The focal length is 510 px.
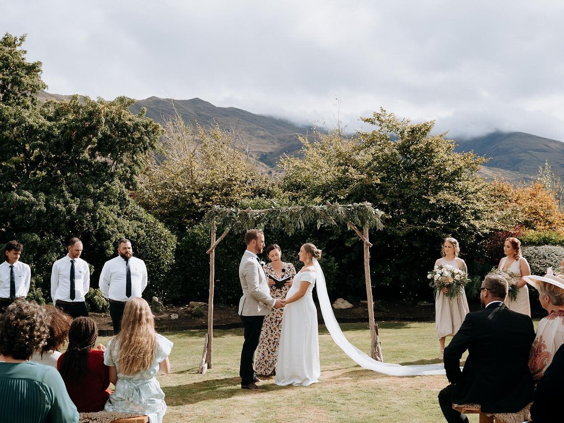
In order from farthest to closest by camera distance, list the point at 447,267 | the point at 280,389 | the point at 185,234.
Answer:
the point at 185,234
the point at 447,267
the point at 280,389

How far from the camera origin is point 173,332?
12674 mm

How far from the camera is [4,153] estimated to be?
13.4m

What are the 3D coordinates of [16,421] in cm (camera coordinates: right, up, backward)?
(-136, -107, -261)

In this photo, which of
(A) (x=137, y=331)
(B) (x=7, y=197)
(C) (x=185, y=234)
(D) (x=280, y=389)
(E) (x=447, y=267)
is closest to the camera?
(A) (x=137, y=331)

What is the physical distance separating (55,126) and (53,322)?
36.0 feet

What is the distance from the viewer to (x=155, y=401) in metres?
4.39

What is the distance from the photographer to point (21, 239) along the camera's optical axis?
42.4ft

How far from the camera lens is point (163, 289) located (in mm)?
15390

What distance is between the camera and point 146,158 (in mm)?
25534

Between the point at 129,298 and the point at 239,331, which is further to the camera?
the point at 239,331

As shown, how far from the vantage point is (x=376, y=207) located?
17.2 metres

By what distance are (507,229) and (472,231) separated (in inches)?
63.4

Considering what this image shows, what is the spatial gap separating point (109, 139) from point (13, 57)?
131 inches

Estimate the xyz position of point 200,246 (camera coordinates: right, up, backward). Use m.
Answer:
(-2.49, -1.06, -15.61)

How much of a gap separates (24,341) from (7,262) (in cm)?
729

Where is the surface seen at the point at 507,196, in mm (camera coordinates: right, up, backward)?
(11014, 721, -25079)

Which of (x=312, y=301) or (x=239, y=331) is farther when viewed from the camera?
(x=239, y=331)

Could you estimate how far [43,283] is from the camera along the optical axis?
1327 centimetres

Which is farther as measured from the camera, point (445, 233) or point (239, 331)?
point (445, 233)

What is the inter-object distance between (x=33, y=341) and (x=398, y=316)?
44.7 feet

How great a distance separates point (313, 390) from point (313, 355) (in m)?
0.59

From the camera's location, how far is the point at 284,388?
734cm
